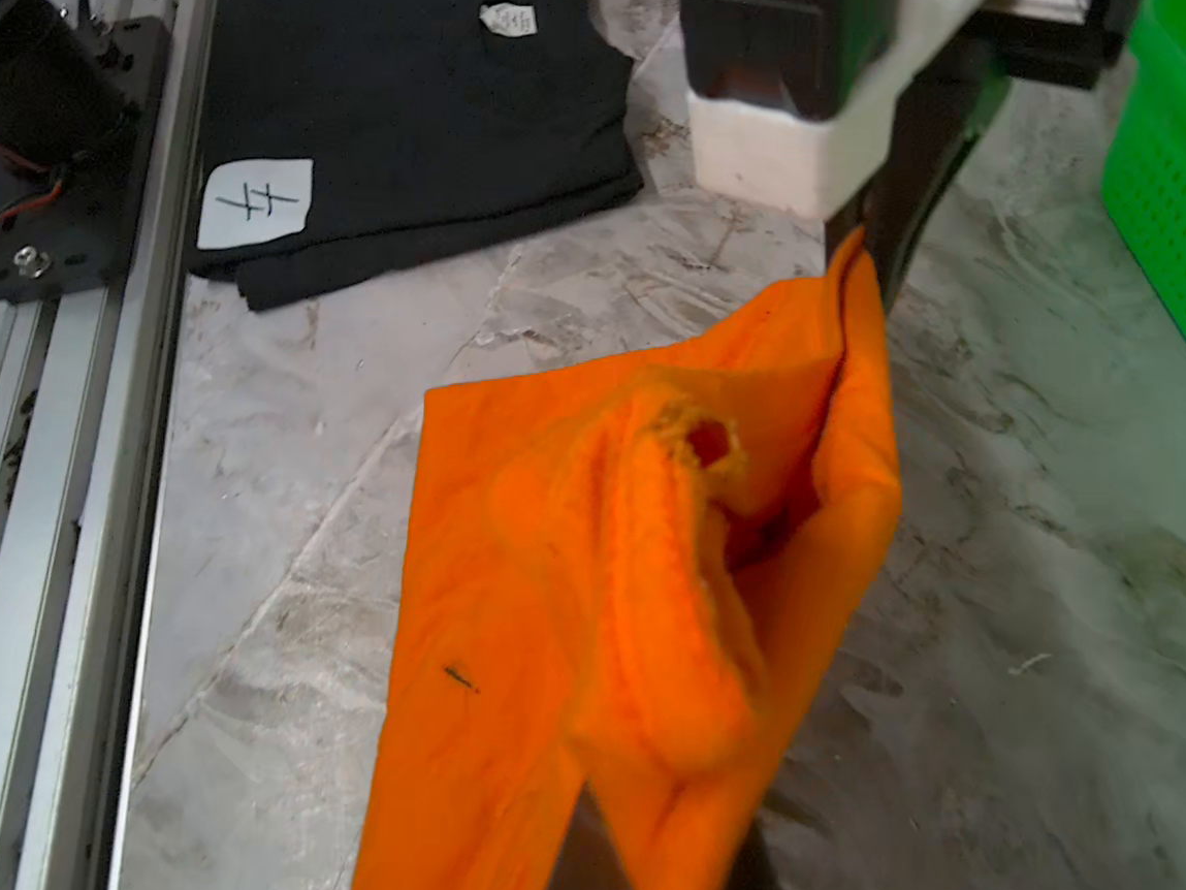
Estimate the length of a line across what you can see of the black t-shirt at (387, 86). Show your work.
Actual span ≈ 21.7 cm
Edges: (200, 140), (594, 27)
Span in pixels = sqrt((594 - 200)^2 + (140 - 27)^2) = 410 px
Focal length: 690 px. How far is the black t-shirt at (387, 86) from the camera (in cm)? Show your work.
Depth = focal length * actual span / span in pixels = 690 * 21.7 / 410 = 36.5 cm
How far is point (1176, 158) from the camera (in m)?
0.289
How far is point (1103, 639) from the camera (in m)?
0.250
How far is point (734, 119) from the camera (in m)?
0.117
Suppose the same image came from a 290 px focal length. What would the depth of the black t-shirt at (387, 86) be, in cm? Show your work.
Depth = focal length * actual span / span in pixels = 290 * 21.7 / 410 = 15.3 cm
